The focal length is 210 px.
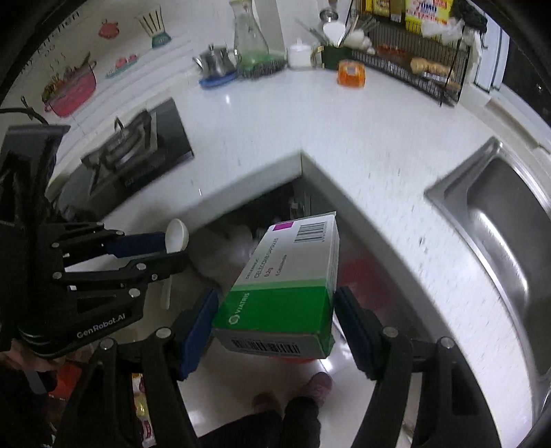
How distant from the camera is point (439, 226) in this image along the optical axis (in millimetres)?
189

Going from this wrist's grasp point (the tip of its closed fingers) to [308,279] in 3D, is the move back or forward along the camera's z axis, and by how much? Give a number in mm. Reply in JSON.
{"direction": "back", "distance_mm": 23}

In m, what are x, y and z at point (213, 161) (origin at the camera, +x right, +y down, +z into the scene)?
(-0.095, -0.111, 0.288)

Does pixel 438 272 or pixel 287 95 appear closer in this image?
pixel 438 272

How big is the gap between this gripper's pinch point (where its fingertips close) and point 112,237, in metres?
0.153

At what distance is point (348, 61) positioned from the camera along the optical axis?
330mm

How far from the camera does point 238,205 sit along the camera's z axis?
0.303 metres

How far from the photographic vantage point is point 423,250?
0.593 ft

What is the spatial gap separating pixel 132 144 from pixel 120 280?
394mm

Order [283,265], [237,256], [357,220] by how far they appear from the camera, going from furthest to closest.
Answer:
[237,256]
[357,220]
[283,265]

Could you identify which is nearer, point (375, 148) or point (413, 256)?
point (413, 256)

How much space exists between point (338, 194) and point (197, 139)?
0.261 meters

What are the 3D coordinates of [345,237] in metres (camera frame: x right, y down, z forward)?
(0.099, 0.002, 0.300)

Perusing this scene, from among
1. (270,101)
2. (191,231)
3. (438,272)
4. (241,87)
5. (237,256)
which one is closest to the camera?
(438,272)

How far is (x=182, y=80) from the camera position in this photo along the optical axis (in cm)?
48.3

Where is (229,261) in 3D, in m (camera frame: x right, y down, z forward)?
(-0.145, 0.075, 0.611)

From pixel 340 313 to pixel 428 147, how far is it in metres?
0.318

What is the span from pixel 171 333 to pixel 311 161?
25.3 centimetres

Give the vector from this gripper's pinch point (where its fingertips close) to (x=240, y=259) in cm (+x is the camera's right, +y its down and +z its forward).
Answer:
(-11.5, 3.2, 49.3)

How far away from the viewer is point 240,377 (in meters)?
0.774

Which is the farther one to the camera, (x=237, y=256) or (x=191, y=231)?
(x=237, y=256)

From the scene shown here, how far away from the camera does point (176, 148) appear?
317 millimetres

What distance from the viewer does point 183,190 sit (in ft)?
0.882

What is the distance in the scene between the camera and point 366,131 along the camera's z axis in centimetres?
28.0

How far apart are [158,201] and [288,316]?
0.269 m

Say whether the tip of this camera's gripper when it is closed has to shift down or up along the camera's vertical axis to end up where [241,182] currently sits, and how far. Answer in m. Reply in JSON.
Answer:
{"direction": "up", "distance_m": 0.108}

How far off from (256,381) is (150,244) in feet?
2.841
